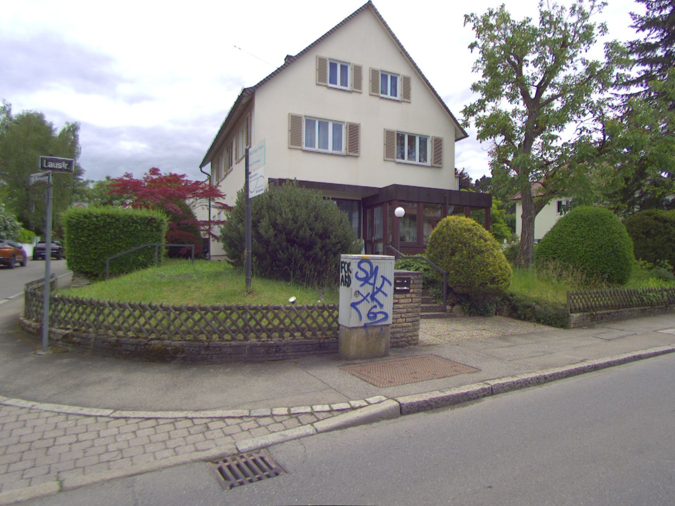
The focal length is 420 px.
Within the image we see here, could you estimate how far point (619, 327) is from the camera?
28.5 feet

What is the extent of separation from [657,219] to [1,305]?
67.0 feet

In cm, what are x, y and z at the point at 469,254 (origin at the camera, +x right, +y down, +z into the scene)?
(300, 3, 949)

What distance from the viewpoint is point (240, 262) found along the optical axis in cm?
886

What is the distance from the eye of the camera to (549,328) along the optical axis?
8182mm

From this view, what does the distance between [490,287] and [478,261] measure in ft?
2.14

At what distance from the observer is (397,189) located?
53.4 ft

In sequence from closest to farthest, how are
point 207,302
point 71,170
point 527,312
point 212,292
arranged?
point 207,302 < point 212,292 < point 527,312 < point 71,170

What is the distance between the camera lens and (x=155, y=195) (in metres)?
15.0

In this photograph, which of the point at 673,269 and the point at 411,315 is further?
the point at 673,269

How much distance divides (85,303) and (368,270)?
4026 mm

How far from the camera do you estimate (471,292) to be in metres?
10.1

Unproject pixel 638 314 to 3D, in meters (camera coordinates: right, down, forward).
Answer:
(7.37, 1.44, 10.30)

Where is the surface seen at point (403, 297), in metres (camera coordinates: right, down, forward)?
(1.06, 0.70, 6.78)

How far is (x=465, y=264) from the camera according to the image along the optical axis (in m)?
9.47

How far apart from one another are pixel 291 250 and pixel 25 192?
4604 centimetres

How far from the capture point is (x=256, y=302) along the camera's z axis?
22.2ft

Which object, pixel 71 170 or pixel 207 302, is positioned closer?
pixel 207 302

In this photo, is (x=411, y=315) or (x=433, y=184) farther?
(x=433, y=184)

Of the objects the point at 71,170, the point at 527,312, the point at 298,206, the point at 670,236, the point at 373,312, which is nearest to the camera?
the point at 373,312

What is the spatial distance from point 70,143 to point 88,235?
36934mm

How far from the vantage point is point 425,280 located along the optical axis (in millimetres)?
10957

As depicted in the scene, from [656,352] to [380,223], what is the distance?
11.0 m
